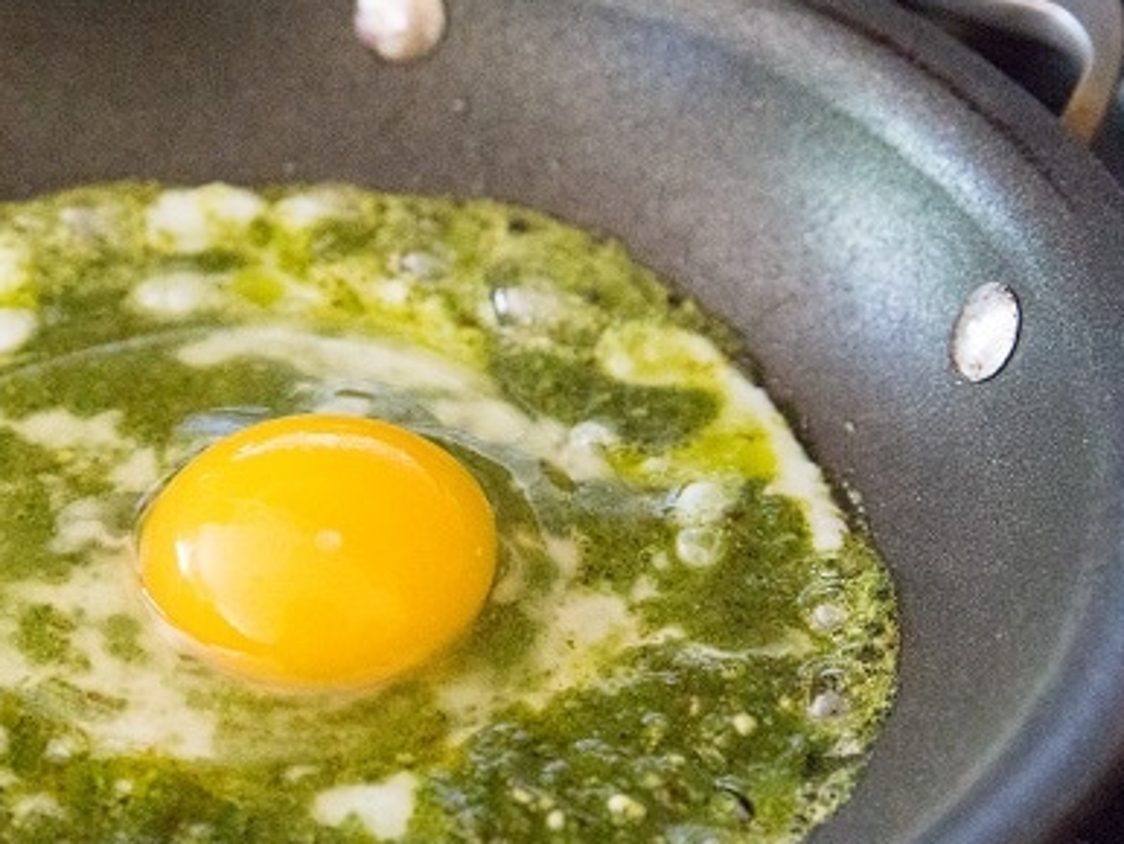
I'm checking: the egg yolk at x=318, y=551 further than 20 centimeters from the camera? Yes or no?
Yes.
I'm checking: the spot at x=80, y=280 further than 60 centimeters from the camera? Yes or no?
No.
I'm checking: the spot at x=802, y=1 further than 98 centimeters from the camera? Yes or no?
No.
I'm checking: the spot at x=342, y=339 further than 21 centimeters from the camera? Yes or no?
Yes.
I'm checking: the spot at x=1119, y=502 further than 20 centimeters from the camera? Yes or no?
Yes.
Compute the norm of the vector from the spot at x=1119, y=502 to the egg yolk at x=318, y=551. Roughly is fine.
~9 centimeters.
